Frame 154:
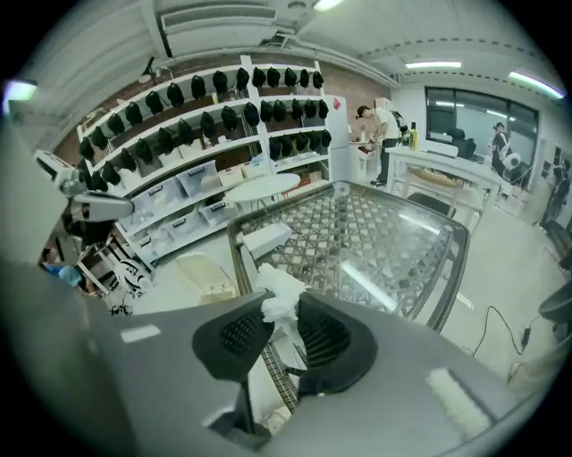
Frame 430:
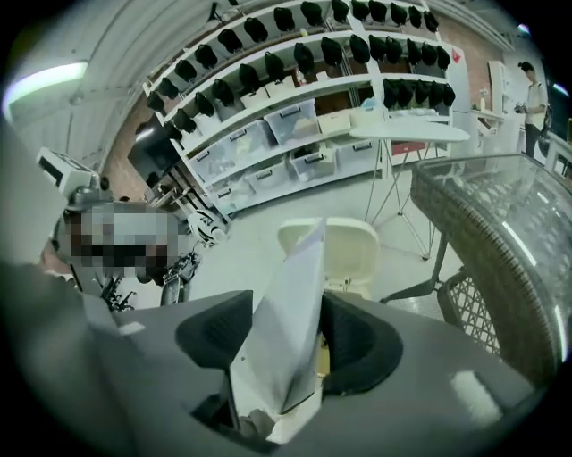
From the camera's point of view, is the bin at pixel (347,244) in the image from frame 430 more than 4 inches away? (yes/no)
Yes.
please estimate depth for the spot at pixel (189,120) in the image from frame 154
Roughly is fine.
37 inches or so.
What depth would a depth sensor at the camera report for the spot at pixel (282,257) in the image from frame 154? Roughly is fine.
That's 13 inches.
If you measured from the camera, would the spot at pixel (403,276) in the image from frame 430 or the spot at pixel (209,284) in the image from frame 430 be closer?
The spot at pixel (403,276) in the image from frame 430.
